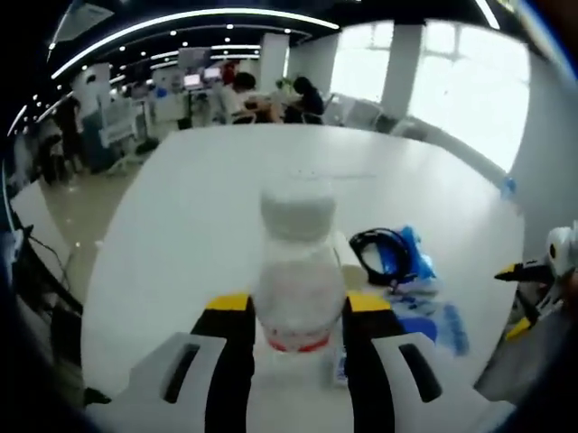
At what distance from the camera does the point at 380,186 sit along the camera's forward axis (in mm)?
510

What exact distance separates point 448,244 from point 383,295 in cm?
26.2

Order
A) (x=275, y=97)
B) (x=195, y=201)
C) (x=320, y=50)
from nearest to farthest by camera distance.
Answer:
(x=195, y=201), (x=275, y=97), (x=320, y=50)

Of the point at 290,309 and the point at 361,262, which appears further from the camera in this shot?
the point at 361,262

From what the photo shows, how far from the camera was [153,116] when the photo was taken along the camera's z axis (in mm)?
2915

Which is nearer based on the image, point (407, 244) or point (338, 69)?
point (407, 244)

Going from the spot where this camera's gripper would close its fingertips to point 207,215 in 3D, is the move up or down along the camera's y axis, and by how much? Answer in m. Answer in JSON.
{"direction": "up", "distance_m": 0.045}

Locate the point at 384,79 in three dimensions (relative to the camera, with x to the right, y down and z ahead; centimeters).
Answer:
(150.3, -228.5, 246.9)

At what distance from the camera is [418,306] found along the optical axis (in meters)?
0.215

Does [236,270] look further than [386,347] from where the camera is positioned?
Yes

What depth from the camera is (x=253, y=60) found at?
4.221 m

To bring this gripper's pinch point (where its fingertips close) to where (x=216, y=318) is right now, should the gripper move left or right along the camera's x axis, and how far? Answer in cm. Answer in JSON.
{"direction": "left", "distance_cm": 3.4}

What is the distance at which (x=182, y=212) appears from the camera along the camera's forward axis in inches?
12.76

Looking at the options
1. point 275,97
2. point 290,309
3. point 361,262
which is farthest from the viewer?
point 275,97

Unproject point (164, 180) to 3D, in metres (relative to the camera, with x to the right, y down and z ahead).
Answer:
(-0.338, -0.081, 0.403)

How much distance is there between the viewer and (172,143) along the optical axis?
2.010 feet

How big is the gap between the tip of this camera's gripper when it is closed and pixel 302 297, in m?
0.044

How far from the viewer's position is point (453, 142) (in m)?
1.753

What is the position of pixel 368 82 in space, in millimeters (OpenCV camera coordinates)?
(1359, -2456, 2833)

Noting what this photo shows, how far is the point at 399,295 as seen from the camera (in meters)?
0.231

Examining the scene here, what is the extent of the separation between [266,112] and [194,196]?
2076 millimetres

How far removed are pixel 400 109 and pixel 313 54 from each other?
11.229 ft

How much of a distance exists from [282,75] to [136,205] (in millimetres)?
5787

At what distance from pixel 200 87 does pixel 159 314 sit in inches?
128.87

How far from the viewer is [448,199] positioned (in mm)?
534

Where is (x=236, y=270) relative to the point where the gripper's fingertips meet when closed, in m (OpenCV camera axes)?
(-0.082, 0.030, 0.125)

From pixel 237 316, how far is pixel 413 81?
3.283 meters
